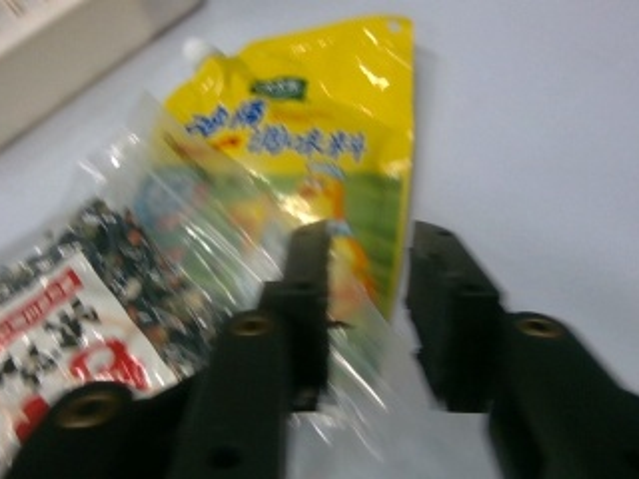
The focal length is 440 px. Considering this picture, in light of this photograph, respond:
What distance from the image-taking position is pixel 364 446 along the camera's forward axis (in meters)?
0.168

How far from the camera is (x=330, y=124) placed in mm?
224

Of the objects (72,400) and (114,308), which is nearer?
(72,400)

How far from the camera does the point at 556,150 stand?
0.711ft

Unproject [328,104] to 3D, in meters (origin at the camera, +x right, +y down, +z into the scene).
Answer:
(0.005, -0.073, 0.236)

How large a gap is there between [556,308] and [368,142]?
0.373 ft

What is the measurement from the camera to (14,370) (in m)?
0.161

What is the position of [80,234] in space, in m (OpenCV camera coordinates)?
(-0.105, -0.002, 0.193)

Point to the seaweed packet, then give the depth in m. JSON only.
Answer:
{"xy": [54, 320], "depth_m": 0.170}

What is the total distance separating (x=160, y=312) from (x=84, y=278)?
0.036 m

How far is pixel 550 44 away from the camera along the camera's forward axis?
25.1cm

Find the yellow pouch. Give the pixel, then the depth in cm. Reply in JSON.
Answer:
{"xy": [304, 128], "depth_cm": 22.3}

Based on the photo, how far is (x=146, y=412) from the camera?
0.062 metres

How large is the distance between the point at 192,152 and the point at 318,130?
6.7 cm

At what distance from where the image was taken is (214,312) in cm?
18.2

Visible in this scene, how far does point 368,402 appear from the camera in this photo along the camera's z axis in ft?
0.574

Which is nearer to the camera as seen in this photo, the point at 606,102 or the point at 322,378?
the point at 322,378

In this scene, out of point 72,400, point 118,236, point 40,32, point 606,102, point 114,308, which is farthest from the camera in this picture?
point 40,32

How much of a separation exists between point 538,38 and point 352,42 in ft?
0.368
